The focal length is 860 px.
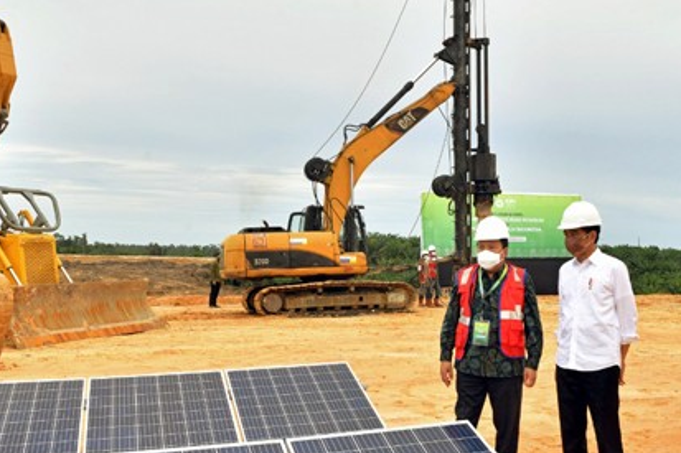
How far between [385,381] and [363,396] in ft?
16.9

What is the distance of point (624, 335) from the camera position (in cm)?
572

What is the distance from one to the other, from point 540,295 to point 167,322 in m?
15.0

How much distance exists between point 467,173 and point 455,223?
1.55m

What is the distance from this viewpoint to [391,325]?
65.3 feet

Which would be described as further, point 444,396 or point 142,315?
point 142,315

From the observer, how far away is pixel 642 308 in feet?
82.9

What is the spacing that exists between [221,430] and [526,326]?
2325mm

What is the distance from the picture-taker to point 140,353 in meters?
15.2

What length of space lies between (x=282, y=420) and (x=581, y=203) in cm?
269

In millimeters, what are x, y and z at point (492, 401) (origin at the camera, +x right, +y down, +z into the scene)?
(1076, 1238, 6031)

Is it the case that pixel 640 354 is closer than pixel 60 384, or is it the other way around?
pixel 60 384

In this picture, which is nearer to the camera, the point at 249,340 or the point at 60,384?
the point at 60,384

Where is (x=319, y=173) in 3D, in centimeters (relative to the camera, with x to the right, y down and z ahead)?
(-59, -149, 2431)

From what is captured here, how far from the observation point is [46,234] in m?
18.5

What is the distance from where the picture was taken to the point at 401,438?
4.78 meters

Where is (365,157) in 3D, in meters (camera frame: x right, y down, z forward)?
(0.72, -1.98, 24.53)

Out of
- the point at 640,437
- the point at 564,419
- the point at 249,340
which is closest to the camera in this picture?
the point at 564,419

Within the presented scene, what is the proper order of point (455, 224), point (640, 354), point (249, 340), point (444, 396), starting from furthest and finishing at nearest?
1. point (455, 224)
2. point (249, 340)
3. point (640, 354)
4. point (444, 396)

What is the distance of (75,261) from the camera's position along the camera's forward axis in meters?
38.7

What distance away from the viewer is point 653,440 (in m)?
8.60

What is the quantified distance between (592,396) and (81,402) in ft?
12.5

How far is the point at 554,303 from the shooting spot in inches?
1094
